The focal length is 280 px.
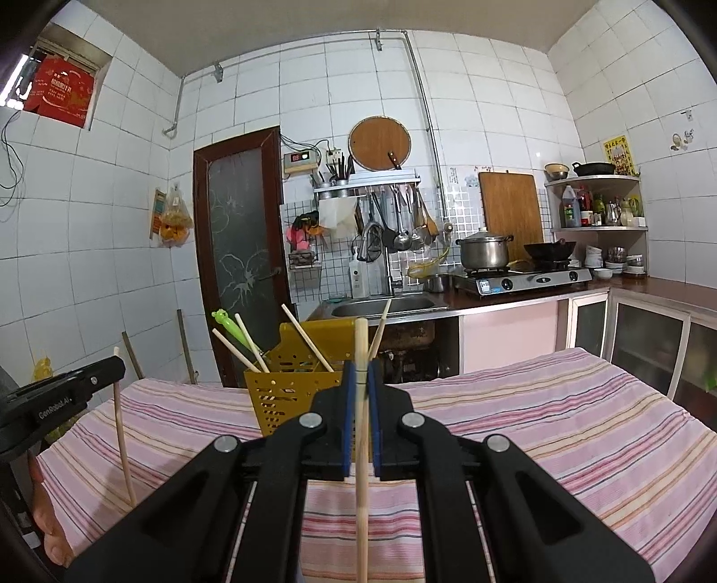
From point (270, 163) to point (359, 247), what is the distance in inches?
30.57

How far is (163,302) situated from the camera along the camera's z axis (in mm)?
1496

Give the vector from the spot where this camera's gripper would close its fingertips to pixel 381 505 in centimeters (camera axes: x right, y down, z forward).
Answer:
(2.1, 17.4, 8.8)

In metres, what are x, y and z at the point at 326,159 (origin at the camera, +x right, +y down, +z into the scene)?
(-0.192, -0.785, 1.471)

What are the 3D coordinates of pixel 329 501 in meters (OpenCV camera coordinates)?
(-0.032, 0.216, 0.228)

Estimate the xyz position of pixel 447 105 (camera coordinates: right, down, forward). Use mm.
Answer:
(574, -1234, 1426)

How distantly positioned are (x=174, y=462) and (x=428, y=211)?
1588mm

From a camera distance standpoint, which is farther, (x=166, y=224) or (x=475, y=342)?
(x=166, y=224)

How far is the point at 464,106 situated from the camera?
1.424 meters

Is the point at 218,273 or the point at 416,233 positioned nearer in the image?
the point at 416,233

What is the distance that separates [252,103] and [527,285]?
1977 millimetres

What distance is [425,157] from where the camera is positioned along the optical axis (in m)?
1.484

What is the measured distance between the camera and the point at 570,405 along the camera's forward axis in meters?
0.292

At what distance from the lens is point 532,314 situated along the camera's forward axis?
1076mm

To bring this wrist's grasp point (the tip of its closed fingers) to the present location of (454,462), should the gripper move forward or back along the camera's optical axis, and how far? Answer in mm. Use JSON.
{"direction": "back", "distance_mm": 72}

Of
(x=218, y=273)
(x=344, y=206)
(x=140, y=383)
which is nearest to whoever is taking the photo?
(x=140, y=383)

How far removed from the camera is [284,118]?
146.1 cm

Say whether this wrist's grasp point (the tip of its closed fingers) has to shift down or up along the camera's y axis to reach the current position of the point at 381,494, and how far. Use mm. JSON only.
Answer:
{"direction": "down", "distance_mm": 172}

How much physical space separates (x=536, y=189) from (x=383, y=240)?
3.802 ft

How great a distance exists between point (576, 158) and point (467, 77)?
1033mm

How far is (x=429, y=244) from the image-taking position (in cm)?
151.4

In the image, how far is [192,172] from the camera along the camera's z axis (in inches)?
59.68

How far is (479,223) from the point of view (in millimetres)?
1527

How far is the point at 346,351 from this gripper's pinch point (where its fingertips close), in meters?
0.231

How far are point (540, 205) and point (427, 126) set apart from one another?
91.4 centimetres

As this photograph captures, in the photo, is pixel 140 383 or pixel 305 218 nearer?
pixel 140 383

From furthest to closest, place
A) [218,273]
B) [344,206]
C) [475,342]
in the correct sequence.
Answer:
1. [218,273]
2. [344,206]
3. [475,342]
